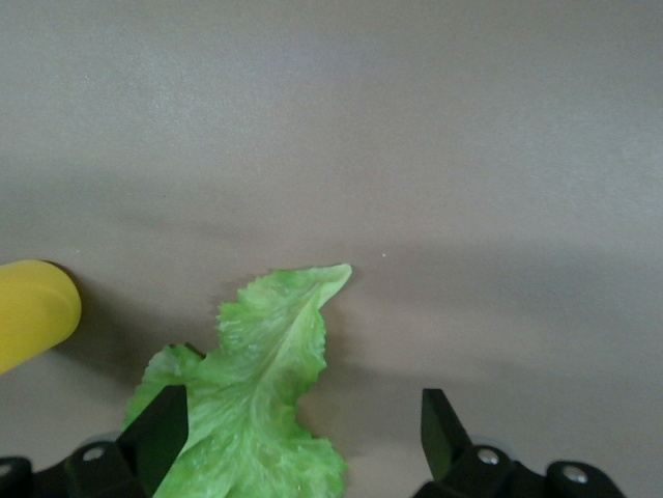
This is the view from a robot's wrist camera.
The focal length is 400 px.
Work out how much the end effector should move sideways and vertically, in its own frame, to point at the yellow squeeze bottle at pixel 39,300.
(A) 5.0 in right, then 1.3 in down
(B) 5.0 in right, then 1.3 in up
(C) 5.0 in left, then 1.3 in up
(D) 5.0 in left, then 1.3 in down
(C)
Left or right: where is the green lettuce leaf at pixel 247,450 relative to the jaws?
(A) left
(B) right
(A)
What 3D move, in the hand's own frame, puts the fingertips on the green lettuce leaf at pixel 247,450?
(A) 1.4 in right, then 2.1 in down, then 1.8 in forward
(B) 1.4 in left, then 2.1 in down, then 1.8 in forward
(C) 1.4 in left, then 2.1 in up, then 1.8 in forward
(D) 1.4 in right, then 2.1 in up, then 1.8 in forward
(B)
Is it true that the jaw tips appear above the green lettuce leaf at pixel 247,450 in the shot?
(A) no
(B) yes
(B)
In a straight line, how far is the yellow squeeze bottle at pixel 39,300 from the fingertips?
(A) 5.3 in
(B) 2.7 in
(A)
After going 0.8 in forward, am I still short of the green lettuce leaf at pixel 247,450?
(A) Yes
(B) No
(A)
